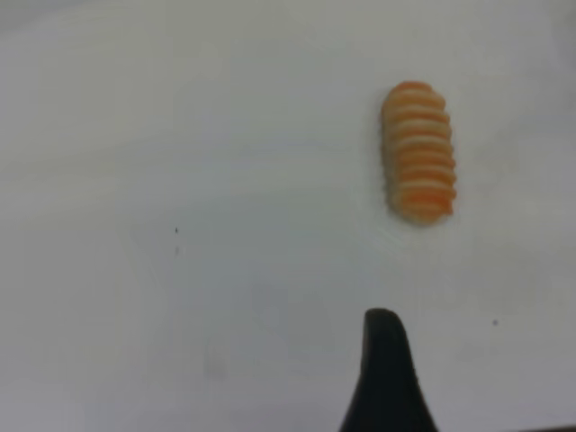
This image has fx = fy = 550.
* **striped bun pixel:** column 418, row 150
* **depth at the surface at column 299, row 200:** 53.3 cm
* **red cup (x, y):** can't see any red cup
